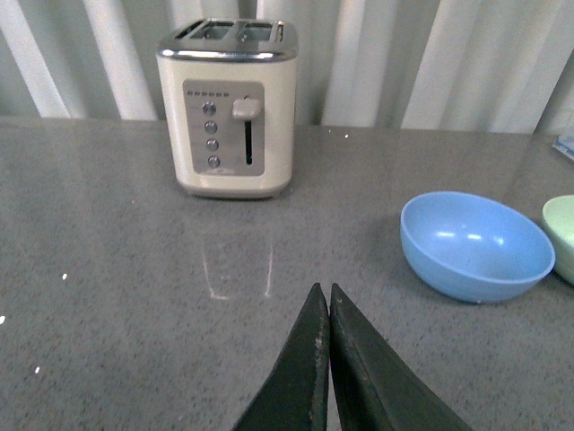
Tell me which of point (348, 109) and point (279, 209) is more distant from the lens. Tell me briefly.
Seen from the camera, of point (348, 109) and point (279, 209) the further one is point (348, 109).

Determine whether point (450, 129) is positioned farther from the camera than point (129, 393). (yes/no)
yes

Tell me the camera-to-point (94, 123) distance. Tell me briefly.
Point (94, 123) lies at roughly 69 cm from the camera.

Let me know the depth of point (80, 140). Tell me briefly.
In camera coordinates, point (80, 140) has a depth of 62 cm.

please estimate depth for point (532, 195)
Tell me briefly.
The z-distance from the camera to point (532, 195) is 51 cm.

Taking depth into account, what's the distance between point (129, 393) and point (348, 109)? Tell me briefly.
The real-world distance between point (129, 393) and point (348, 109) is approximately 59 cm.

